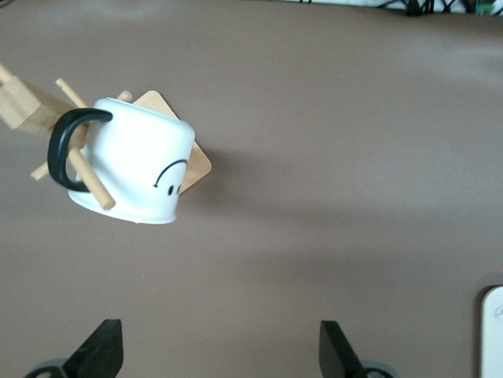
How far forward must the end effector still travel before its fingertips draw level with the cup @ x=139, y=166? A rough figure will do. Don't use digits. One hundred twelve millimetres.
Which direction and how far sideways to align the fingertips with the cup @ x=139, y=166? A rough figure will do. Don't use digits. Seventy-two millimetres left.
The rack @ x=19, y=104: still ahead of the fingertips after they advance 100 millimetres in the direction they face? No.
how much left or right till im lined up with the rack @ x=19, y=104
A rough figure will do. Don't use digits. One hundred forty-one millimetres left.
